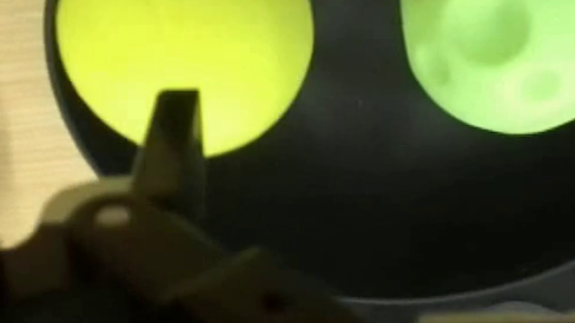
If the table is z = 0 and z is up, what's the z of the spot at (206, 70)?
7.8 cm
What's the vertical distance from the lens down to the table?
22.6 cm
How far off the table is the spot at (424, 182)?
2.7 cm
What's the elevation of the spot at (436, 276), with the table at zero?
5.9 cm
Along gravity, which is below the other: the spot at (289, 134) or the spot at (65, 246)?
the spot at (289, 134)
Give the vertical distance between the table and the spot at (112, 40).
7.6 cm
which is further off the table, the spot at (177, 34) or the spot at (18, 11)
the spot at (177, 34)
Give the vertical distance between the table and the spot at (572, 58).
6.2 cm
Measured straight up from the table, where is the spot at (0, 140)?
0.0 cm
